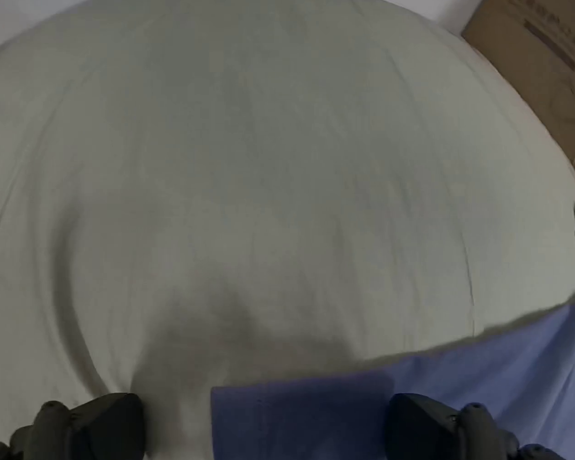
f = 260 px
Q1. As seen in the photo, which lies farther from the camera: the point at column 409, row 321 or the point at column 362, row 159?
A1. point at column 362, row 159

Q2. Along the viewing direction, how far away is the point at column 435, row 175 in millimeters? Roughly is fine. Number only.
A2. 140

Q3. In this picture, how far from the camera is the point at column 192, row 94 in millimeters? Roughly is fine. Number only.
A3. 135

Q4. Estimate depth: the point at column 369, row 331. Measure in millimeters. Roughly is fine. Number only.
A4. 94

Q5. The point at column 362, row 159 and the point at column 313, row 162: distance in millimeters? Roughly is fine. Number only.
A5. 28

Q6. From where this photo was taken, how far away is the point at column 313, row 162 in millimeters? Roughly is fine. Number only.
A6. 125

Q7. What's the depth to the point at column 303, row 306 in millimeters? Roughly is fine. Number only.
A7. 99

